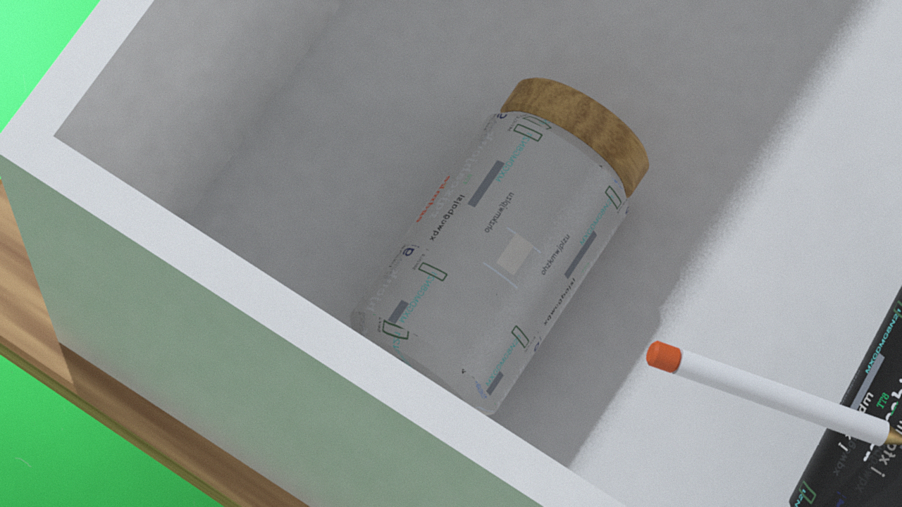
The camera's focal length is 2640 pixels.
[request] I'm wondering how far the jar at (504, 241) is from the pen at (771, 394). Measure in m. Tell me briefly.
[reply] Roughly 0.148m.
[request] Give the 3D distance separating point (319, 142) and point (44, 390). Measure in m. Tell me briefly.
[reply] Approximately 0.719m.
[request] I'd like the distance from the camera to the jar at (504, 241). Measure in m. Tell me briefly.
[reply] Close to 0.907m.
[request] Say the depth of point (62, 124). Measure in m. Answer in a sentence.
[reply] It's about 0.747m away.
